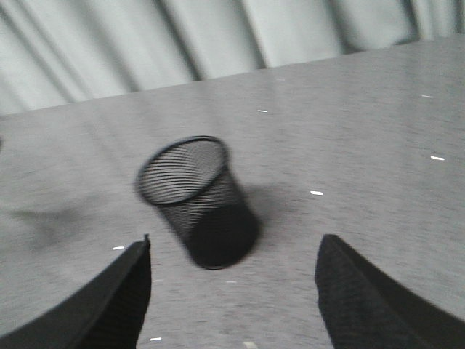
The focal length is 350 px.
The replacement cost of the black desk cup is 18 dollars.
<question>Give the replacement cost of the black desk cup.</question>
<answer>The replacement cost of the black desk cup is 18 dollars.</answer>
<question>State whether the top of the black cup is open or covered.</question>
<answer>Open</answer>
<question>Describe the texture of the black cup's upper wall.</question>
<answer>Fine see-through mesh</answer>
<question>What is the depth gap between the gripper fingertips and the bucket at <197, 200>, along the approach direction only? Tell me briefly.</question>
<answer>Looks like 6.2 inches.</answer>
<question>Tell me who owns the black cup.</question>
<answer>Can't tell from the photo</answer>
